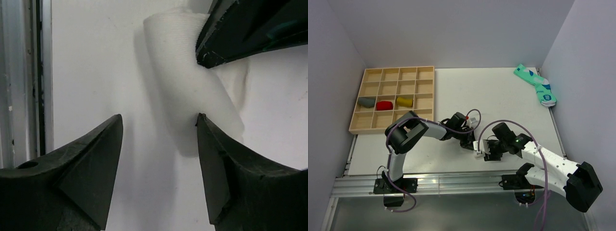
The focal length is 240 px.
How far ahead, along the approach direction, is the metal rail seen at (15, 55) from the gripper fingers in inches? Reply in plain English.
To be level with the metal rail seen at (15, 55), the gripper must still advance 1.5 inches.
What direction, left or right, puts the gripper in line with the metal rail seen at (15, 55)? Reply in plain English.
Relative to the gripper, the metal rail seen at (15, 55) is on the left.
